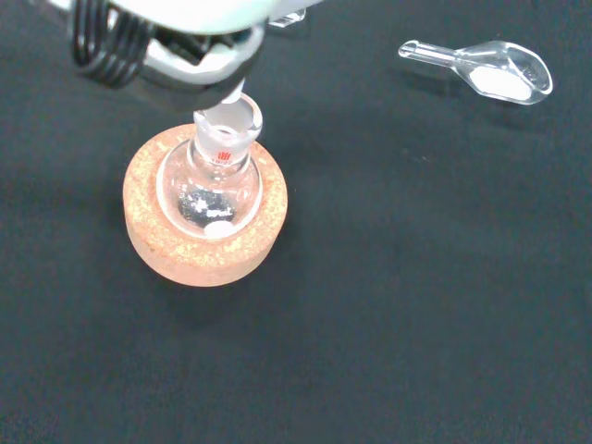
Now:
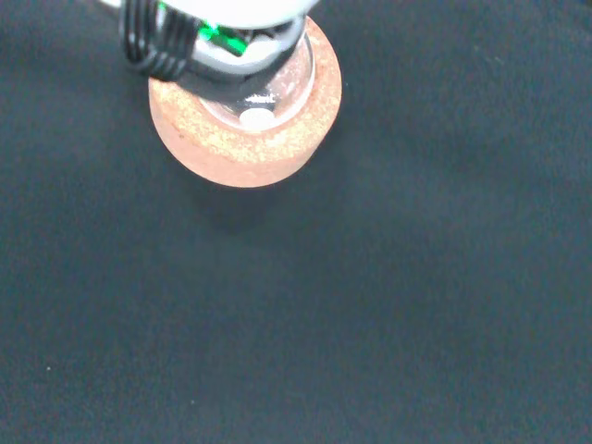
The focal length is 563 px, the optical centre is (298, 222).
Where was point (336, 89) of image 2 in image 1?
[282, 198]
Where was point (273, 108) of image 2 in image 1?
[230, 219]
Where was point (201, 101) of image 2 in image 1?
[168, 217]
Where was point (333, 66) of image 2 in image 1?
[279, 180]
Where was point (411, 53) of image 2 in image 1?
[349, 159]
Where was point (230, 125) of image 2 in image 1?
[194, 236]
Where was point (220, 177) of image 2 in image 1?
[188, 279]
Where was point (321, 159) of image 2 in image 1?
[277, 256]
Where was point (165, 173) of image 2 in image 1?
[140, 280]
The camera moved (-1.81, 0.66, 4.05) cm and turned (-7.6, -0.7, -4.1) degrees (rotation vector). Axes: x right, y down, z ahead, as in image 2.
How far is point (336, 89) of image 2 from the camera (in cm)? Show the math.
Same point in image 1: (282, 198)
Lens distortion: small
Corrected for the turn = (282, 198) rotated by (7.6, 0.7, 4.1) degrees = (293, 122)
Shift in x = 293 − 336 = -43 px
Pixels from centre = 293 − 298 = -5 px
Depth = (focal length × move right − pixels from centre × move ahead) ÷ shift = (563 × (-1.81) − (-5) × 4.05) ÷ (-43) = (-1019.03 − (-20.25)) ÷ (-43) = -998.78 ÷ (-43) = 23.2 cm
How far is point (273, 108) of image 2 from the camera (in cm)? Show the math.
Same point in image 1: (230, 219)
Lens distortion: small
Corrected for the turn = (230, 219) rotated by (7.6, 0.7, 4.1) degrees = (239, 139)
Shift in x = 239 − 273 = -34 px
Pixels from centre = 239 − 298 = -59 px
Depth = (focal length × move right − pixels from centre × move ahead) ÷ shift = (563 × (-1.81) − (-59) × 4.05) ÷ (-34) = (-1019.03 − (-238.95)) ÷ (-34) = -780.08 ÷ (-34) = 22.9 cm
